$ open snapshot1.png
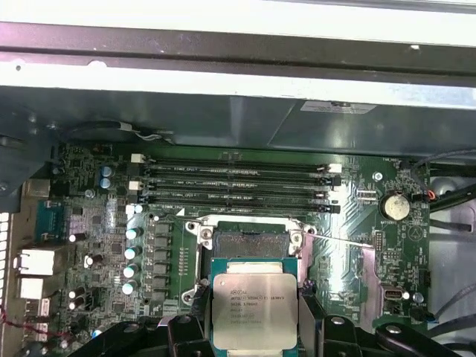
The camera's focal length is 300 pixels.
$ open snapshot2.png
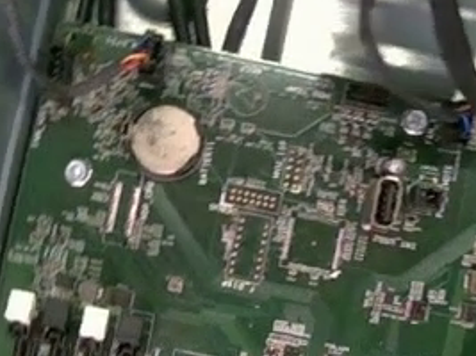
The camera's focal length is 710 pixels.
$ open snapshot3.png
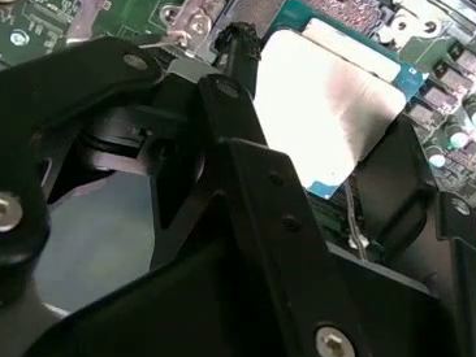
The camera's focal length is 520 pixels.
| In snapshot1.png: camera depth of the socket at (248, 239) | 23.0 cm |
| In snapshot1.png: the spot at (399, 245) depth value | 23.4 cm |
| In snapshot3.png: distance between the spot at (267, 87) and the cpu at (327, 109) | 1.9 cm |
